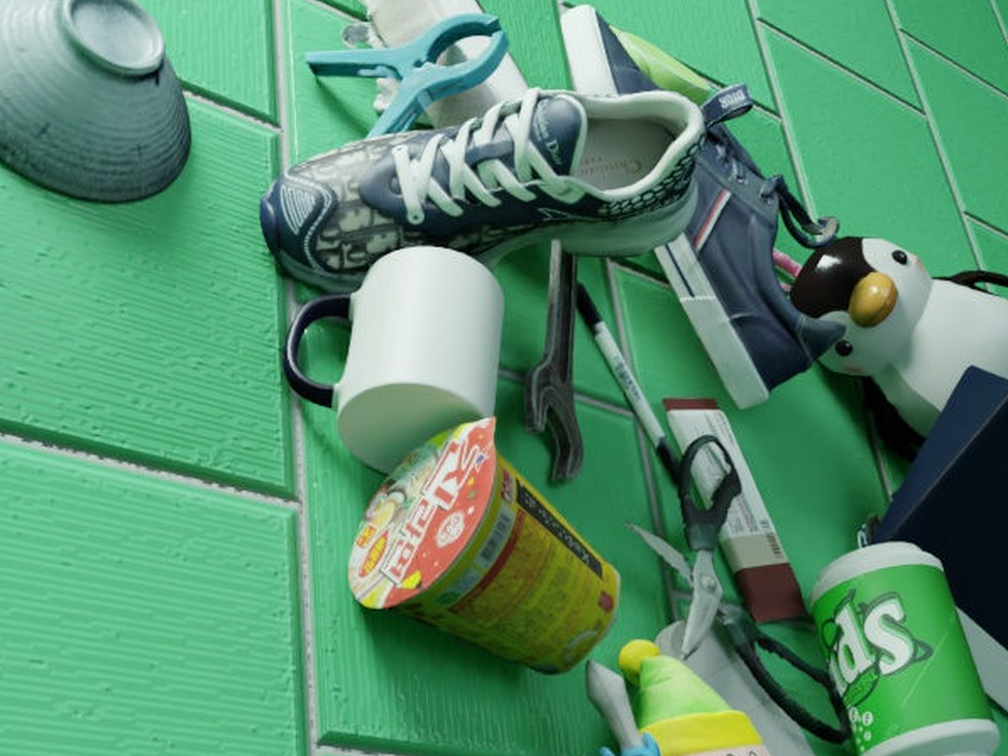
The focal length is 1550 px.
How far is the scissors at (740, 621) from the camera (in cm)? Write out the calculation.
Edges: (667, 436), (801, 728)
Actual size parallel to the image plane: about 19.2 cm
Size in the image = sqrt((801 - 667)^2 + (728 - 436)^2) = 321 px
Distance = focal length * actual size / size in the image = 1550 * 19.2 / 321 = 92.7 cm
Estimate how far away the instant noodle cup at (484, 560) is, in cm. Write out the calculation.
Edges: (404, 458), (572, 668)
Actual size parallel to the image plane: about 13.5 cm
Size in the image = sqrt((572 - 404)^2 + (668 - 458)^2) = 269 px
Distance = focal length * actual size / size in the image = 1550 * 13.5 / 269 = 77.8 cm
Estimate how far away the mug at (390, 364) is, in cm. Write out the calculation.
Edges: (296, 393), (491, 272)
Actual size parallel to the image plane: about 12.1 cm
Size in the image = sqrt((491 - 296)^2 + (393 - 272)^2) = 229 px
Distance = focal length * actual size / size in the image = 1550 * 12.1 / 229 = 81.9 cm
